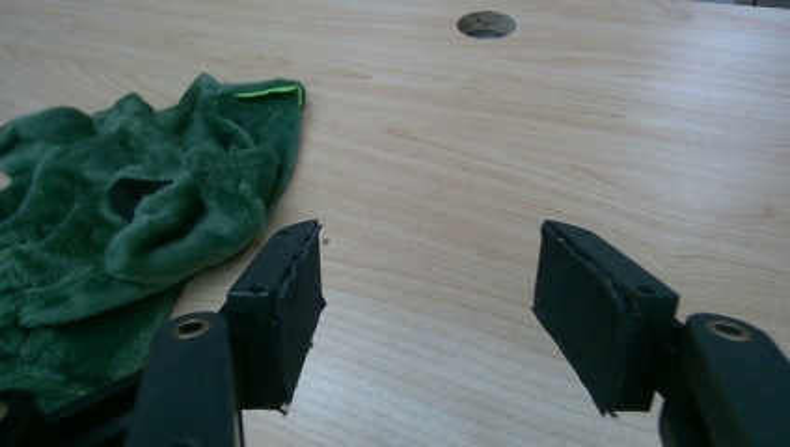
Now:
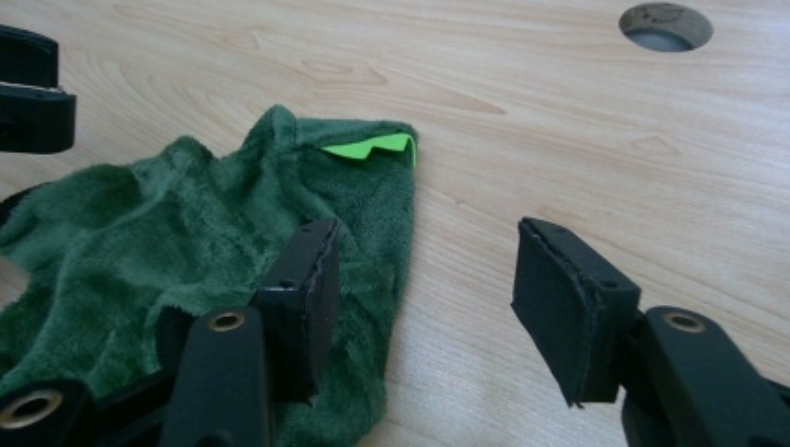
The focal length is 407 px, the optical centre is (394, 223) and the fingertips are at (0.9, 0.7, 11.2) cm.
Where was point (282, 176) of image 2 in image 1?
[205, 111]
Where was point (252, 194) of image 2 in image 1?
[185, 134]
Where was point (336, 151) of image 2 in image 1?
[244, 95]
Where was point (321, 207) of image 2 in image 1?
[230, 123]
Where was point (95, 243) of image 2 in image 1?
[64, 152]
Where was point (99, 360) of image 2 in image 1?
[67, 215]
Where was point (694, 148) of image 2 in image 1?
[493, 90]
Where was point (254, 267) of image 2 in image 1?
[181, 164]
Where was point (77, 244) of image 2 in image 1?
[49, 153]
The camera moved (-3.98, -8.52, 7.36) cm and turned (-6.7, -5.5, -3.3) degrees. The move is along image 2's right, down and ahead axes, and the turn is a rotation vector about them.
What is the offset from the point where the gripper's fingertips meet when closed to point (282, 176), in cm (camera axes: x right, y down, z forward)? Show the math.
Match in image 1: (205, 111)
Lens distortion: small
Corrected for the turn = (205, 111) rotated by (6.7, 5.5, 3.3) degrees = (252, 54)
Shift in y = 54 - 176 = -122 px
Pixels from centre = 54 - 223 = -169 px
Depth = (focal length × move down - pixels from centre × move ahead) / shift = (407 × (-8.52) - (-169) × 7.36) / (-122) = (-3467.64 - (-1243.84)) / (-122) = -2223.8 / (-122) = 18.2 cm
Right of the camera = (x - centre x) × depth / focal length = (282 - 394) × 18.2 / 407 = -5.0 cm
Down from the camera = (y - centre y) × depth / focal length = (176 - 223) × 18.2 / 407 = -2.1 cm
Offset = (right, down, depth) - fingertips = (-5.0, -2.1, 18.2) - (0.9, 0.7, 11.2) = (-5.9, -2.8, 7.0) cm
Between the fingers? no
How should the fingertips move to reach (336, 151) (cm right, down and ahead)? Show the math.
Match in image 1: (244, 95)
Lens distortion: small
Corrected for the turn = (244, 95) rotated by (6.7, 5.5, 3.3) degrees = (290, 38)
Shift in y = 38 - 151 = -113 px
Pixels from centre = 38 - 223 = -185 px
Depth = (focal length × move down - pixels from centre × move ahead) / shift = (407 × (-8.52) - (-185) × 7.36) / (-113) = (-3467.64 - (-1361.6)) / (-113) = -2106.04 / (-113) = 18.6 cm
Right of the camera = (x - centre x) × depth / focal length = (336 - 394) × 18.6 / 407 = -2.7 cm
Down from the camera = (y - centre y) × depth / focal length = (151 - 223) × 18.6 / 407 = -3.3 cm
Offset = (right, down, depth) - fingertips = (-2.7, -3.3, 18.6) - (0.9, 0.7, 11.2) = (-3.6, -4.0, 7.4) cm
Between the fingers? no
